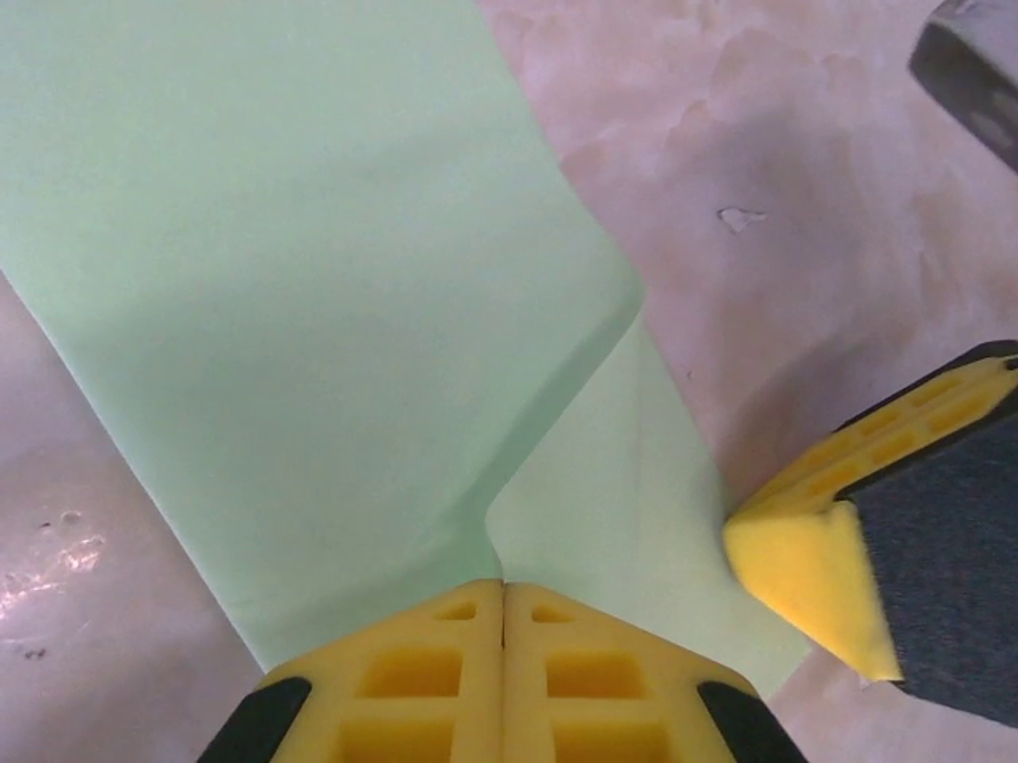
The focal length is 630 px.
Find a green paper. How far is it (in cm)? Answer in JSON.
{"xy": [303, 247], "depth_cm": 10.9}
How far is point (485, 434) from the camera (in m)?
0.119
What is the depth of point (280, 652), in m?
0.099
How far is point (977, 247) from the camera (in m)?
0.202
